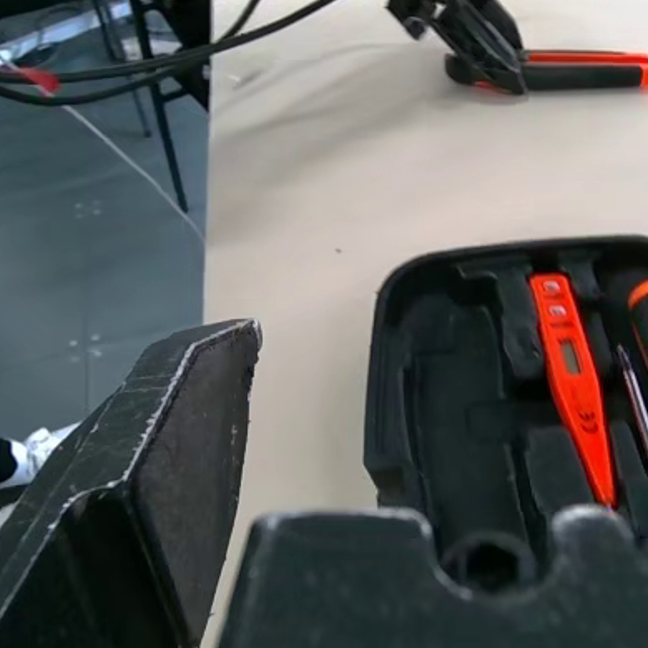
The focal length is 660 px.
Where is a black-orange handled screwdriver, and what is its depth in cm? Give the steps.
Position in the image: (569, 359)
Edge pixels: (552, 396), (598, 385)
Apparent size = √((598 − 552)² + (396 − 385)²) = 47 px
Physical size ≈ 1.8 cm
Depth = focal length × physical size / apparent size = 660 × 1.8 / 47 = 25.3 cm
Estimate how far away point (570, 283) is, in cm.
28.2
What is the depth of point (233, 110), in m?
0.435
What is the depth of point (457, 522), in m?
0.227
